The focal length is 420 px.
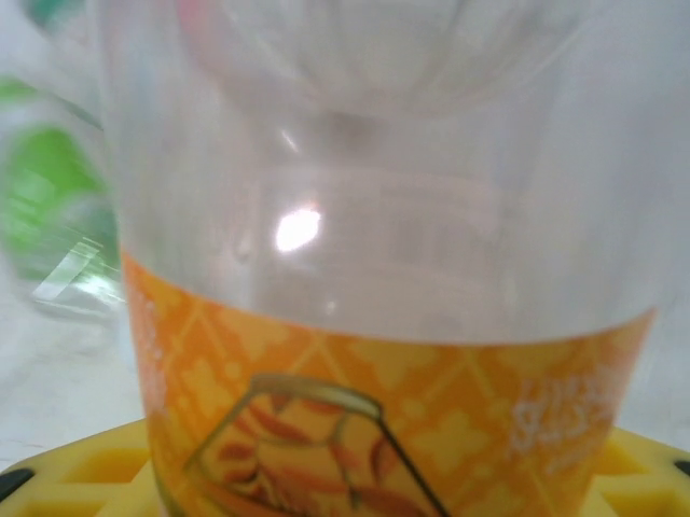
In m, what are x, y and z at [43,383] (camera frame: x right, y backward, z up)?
(-0.167, -0.236, -0.070)

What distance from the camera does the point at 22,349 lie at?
0.243 meters

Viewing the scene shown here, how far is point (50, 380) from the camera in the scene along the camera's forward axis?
0.235 metres

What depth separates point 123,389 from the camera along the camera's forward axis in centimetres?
21.9

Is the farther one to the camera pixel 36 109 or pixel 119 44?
pixel 119 44

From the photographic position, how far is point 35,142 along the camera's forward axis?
174 millimetres

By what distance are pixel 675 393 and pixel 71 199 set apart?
0.776ft

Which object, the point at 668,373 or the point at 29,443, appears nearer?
the point at 668,373

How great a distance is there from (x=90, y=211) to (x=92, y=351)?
9.9 centimetres

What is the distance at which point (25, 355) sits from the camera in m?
0.242

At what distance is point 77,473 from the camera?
2.43 inches

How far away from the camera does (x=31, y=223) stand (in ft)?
0.555

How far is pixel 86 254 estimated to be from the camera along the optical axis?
16.3 cm

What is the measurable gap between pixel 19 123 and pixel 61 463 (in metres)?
0.171

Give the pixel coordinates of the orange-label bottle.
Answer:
[377, 409]

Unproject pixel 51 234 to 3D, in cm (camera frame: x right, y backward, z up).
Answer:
(-11.5, -16.7, 1.0)

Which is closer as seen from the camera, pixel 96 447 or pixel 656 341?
pixel 96 447

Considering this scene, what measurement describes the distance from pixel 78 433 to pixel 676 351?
0.279 meters
